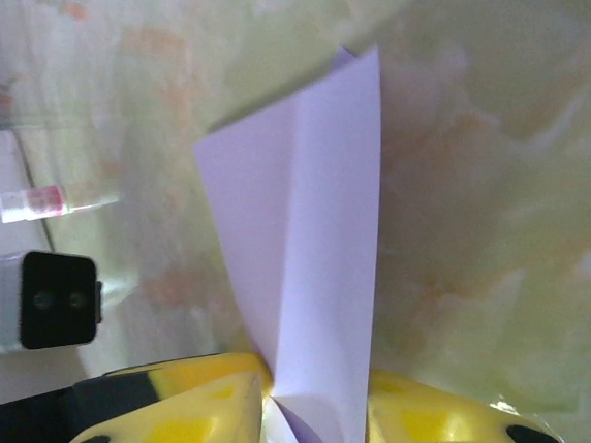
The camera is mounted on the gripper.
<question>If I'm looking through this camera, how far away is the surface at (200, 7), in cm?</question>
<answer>14.4 cm.</answer>
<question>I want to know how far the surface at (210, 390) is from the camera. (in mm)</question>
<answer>79 mm from the camera.</answer>
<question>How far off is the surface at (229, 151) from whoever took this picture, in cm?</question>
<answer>Approximately 14.6 cm.</answer>
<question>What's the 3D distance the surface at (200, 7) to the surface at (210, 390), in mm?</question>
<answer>I get 129 mm.</answer>
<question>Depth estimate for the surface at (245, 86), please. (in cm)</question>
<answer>13.4 cm, roughly.</answer>
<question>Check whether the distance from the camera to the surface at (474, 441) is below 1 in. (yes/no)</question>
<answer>No.</answer>
